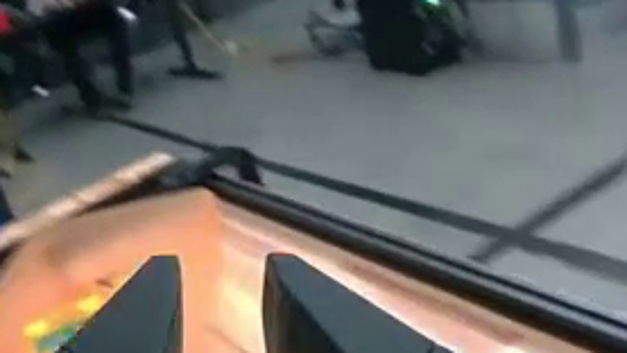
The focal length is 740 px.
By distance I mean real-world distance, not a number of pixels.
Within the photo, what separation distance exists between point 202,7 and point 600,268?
3.304 meters

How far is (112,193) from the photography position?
0.874 metres

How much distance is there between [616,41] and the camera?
350.7 cm

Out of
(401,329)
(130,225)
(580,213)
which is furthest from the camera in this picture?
(580,213)

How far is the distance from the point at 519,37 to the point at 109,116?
2340 millimetres

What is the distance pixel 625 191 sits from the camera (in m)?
2.336

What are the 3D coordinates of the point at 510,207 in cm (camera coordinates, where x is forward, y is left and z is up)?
(239.5, -57.6, -9.1)

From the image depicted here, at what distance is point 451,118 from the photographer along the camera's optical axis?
124.86 inches

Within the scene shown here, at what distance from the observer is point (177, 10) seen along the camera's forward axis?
4672mm

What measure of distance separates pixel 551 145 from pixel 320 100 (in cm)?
135.9

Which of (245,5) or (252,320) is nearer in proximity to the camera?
(252,320)

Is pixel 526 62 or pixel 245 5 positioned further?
pixel 245 5

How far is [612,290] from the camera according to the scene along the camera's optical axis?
1.920 m

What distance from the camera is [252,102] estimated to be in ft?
13.416

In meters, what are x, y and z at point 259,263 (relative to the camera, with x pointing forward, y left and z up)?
(0.663, 0.050, -0.077)

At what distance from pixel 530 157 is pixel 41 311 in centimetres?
225.3

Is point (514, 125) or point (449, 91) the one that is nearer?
point (514, 125)

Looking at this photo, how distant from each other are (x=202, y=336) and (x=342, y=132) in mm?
2799

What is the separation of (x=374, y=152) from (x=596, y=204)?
3.085 feet

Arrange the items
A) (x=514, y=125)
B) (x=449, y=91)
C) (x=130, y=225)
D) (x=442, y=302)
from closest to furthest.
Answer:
(x=442, y=302) → (x=130, y=225) → (x=514, y=125) → (x=449, y=91)

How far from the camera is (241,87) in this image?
4.438 m

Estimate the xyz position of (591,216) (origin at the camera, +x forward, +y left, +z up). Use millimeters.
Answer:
(2256, -757, -110)

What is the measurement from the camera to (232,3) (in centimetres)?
479.4
